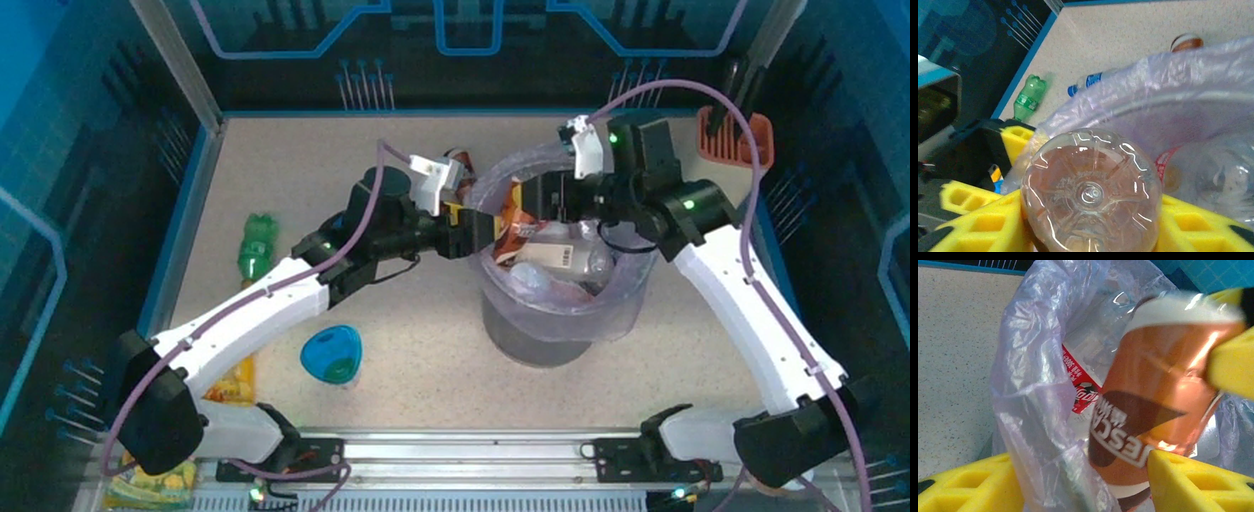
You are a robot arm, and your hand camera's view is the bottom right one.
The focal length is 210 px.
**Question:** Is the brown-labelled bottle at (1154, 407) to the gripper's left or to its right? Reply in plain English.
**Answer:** Right!

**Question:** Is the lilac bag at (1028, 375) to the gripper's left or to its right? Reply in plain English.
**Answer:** Left!

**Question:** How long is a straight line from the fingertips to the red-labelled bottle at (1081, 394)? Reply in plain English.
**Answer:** The red-labelled bottle at (1081, 394) is 83 millimeters away.

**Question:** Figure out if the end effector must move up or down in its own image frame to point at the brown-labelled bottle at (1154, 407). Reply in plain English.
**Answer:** Up, in the camera frame.

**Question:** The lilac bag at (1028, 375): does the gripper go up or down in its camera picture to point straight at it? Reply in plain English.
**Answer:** Camera frame says up.

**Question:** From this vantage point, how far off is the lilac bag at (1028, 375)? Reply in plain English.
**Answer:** Looks like 71 millimeters.

